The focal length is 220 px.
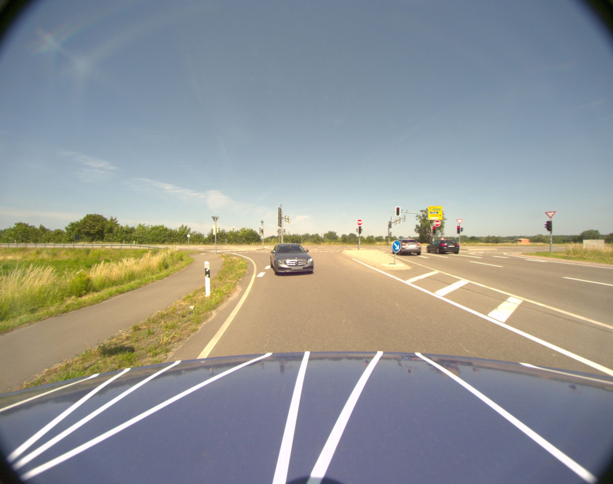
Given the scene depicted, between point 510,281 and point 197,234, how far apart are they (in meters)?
66.7

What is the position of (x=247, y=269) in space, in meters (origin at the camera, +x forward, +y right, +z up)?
(13.52, -3.77, -1.55)

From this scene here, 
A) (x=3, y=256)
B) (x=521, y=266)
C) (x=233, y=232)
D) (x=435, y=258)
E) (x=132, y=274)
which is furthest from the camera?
(x=233, y=232)

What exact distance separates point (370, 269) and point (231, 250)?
2407cm

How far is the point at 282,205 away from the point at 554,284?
31.6m

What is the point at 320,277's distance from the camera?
997 centimetres

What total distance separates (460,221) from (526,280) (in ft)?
89.9

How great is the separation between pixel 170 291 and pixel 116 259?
103 feet

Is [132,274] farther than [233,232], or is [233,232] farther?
[233,232]

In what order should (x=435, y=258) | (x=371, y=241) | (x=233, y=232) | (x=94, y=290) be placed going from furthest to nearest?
(x=233, y=232), (x=371, y=241), (x=435, y=258), (x=94, y=290)

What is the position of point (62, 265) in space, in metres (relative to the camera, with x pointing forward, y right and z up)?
(25.84, -29.41, -2.50)

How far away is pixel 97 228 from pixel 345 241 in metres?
72.0

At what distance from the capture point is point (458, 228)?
3096 centimetres

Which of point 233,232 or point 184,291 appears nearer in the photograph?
point 184,291

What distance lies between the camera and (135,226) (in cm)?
6433

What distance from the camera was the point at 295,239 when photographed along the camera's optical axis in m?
57.2

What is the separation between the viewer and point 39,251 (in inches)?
1403

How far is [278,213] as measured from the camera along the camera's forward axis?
33.1 metres

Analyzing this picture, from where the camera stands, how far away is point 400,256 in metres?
19.1

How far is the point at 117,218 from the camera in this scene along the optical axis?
68.2 m

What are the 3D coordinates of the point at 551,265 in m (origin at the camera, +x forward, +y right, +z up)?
(11.47, 13.00, -1.14)

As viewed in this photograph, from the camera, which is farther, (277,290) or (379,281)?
(379,281)

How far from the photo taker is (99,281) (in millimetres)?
8608
